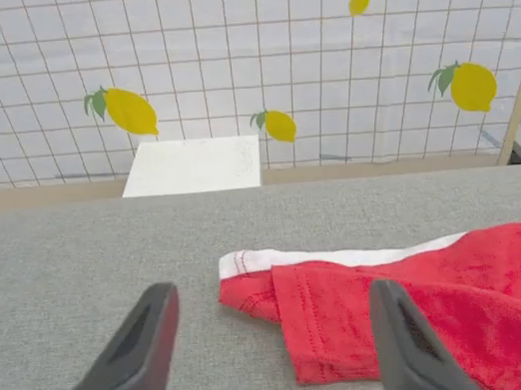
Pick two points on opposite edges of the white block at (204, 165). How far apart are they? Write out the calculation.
Actual size ≈ 21.9 cm
Edges: (131, 169), (260, 162)
Apparent size = sqrt((260 - 131)^2 + (169 - 162)^2) = 129 px
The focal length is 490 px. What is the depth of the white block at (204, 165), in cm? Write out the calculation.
Depth = focal length * actual size / apparent size = 490 * 21.9 / 129 = 83.2 cm
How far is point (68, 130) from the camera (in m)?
0.864
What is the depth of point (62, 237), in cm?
36.4
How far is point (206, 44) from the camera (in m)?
0.770
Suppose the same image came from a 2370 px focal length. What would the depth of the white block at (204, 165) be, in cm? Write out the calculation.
Depth = focal length * actual size / apparent size = 2370 * 21.9 / 129 = 402.3 cm
